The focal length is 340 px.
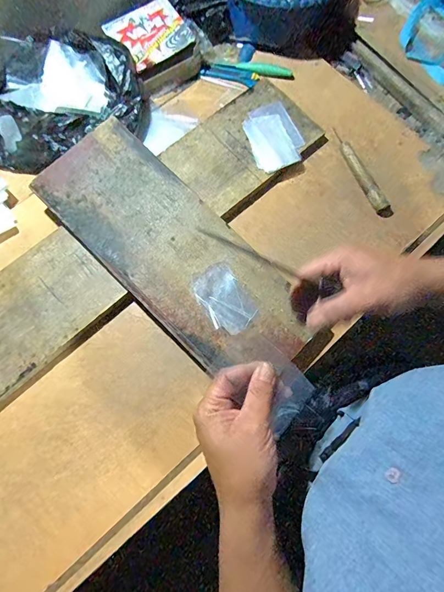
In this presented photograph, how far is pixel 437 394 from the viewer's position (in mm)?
297

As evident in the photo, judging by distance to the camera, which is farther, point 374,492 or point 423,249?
point 423,249

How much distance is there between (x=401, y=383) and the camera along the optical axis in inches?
13.13

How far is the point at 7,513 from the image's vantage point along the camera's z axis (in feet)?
1.539

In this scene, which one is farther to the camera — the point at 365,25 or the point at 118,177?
the point at 365,25

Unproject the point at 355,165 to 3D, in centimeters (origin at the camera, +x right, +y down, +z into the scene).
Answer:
(23.9, -23.4, 61.0)

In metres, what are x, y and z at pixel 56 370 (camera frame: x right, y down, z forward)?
(-0.255, 0.114, 0.523)

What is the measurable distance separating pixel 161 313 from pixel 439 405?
0.356 m

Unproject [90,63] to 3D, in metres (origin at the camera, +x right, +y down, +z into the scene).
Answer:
(-0.225, -0.398, 0.583)

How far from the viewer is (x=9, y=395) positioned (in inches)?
19.51

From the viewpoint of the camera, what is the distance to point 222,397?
311mm

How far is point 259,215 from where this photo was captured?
23.53 inches

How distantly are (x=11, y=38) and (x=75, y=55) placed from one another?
0.104 m

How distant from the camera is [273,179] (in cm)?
59.8

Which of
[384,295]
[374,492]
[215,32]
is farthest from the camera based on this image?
[215,32]

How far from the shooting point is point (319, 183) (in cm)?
61.8

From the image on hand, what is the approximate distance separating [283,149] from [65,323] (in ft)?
1.530

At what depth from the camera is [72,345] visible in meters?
0.524

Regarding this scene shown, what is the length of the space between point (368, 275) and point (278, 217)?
313mm

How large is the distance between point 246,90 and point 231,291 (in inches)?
15.69

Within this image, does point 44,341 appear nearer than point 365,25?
Yes

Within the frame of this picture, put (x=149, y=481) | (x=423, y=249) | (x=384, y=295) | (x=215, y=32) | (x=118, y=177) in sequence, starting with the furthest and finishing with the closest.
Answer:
(x=215, y=32)
(x=423, y=249)
(x=118, y=177)
(x=149, y=481)
(x=384, y=295)

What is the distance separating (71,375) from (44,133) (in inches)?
16.25
